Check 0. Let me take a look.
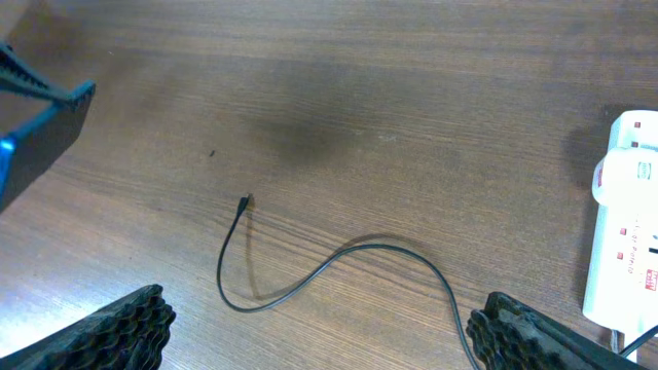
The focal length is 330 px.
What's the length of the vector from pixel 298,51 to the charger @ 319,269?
I get 33.2 cm.

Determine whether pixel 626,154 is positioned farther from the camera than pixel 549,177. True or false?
False

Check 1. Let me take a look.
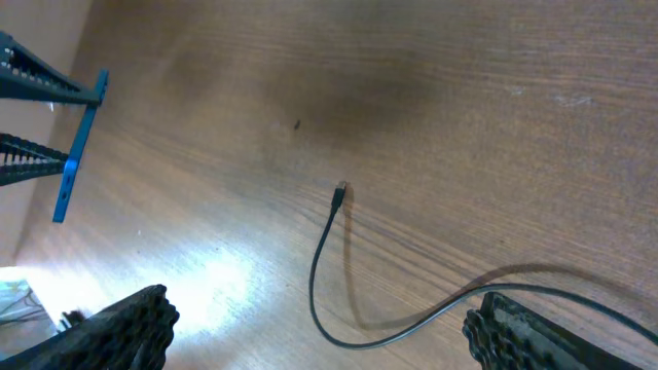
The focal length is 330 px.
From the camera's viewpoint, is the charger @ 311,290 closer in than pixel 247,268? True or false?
True

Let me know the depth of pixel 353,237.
I'd say 32.2 cm.

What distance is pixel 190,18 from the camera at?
Around 54.3 cm.

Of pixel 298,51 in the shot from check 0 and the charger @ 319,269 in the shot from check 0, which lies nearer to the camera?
The charger @ 319,269 in the shot from check 0, I think.

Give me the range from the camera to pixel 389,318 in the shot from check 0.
Approximately 34.6 cm.

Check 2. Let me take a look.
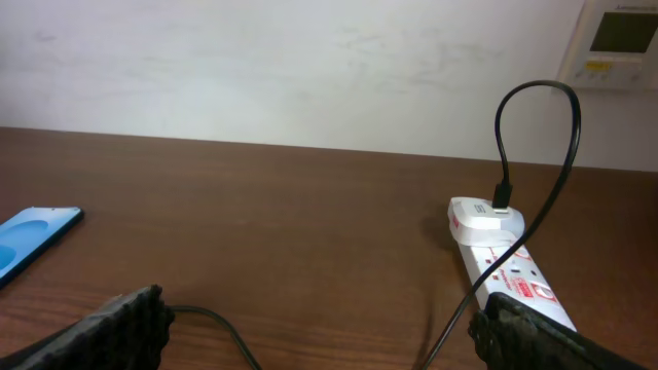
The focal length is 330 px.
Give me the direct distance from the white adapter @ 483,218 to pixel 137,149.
Close to 57.3 cm.

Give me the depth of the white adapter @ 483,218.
34.2 cm or so.

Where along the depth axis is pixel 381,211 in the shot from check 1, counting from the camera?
Around 31.1 cm.

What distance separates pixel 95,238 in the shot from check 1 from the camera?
59.0 cm or so.

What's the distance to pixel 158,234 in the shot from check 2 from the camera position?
Maybe 39.2 cm.

